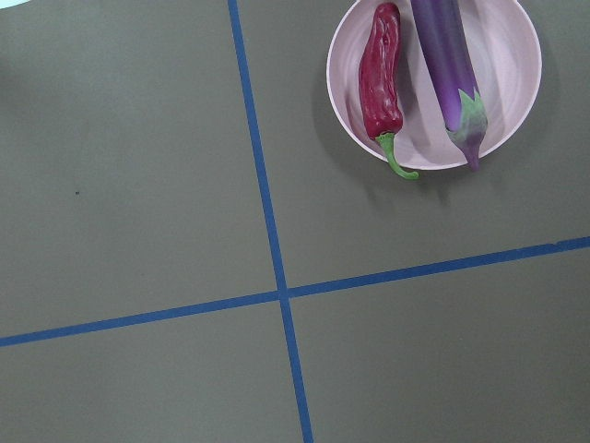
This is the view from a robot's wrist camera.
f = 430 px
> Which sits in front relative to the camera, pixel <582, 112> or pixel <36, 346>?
pixel <582, 112>
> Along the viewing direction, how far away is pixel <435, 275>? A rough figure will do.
About 43 cm from the camera.
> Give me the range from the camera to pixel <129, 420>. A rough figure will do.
The depth is 47 cm.
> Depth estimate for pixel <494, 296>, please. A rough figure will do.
Pixel <494, 296> sits about 42 cm away.
